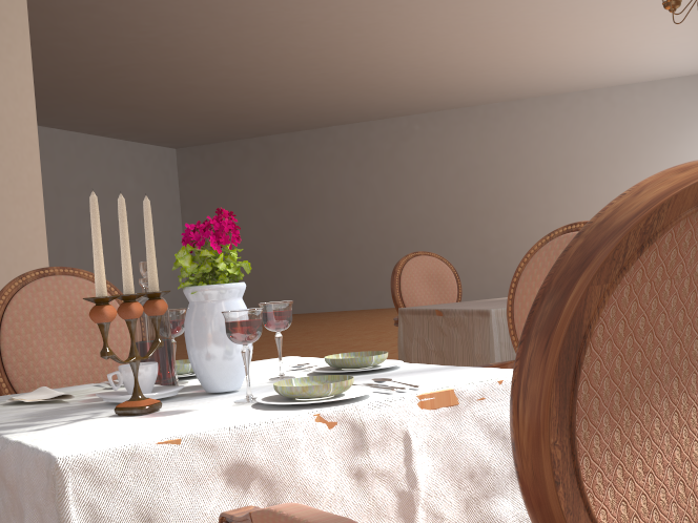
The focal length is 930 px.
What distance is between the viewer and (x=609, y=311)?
2.44ft

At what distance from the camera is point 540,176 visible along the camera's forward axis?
731 inches

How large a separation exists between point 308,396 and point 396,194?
18.5 m

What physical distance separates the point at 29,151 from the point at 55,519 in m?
5.03

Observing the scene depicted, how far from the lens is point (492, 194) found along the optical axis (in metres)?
18.9

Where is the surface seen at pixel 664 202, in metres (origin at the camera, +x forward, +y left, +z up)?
(0.72, -0.24, 0.05)

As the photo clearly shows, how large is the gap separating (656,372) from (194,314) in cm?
86

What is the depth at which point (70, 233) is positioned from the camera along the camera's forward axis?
17.9 meters

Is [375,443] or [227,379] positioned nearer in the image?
[375,443]

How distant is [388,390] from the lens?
1.35 metres

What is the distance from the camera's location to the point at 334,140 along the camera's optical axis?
2019cm

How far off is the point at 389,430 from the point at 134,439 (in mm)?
359

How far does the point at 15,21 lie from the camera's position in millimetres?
5713

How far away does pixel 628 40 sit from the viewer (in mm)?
14174

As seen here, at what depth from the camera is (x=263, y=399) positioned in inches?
52.5

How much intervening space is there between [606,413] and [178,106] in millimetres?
16369

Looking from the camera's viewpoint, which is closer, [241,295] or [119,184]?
[241,295]

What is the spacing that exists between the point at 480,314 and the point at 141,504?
98.6 inches

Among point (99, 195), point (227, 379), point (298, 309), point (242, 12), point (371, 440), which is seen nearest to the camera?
point (371, 440)

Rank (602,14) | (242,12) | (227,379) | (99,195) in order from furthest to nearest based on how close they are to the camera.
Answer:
(99,195)
(602,14)
(242,12)
(227,379)

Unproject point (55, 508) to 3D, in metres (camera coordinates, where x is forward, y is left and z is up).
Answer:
(1.08, 0.34, -0.29)

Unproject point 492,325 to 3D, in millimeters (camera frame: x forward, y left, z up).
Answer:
(3399, -524, -233)

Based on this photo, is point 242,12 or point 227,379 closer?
point 227,379
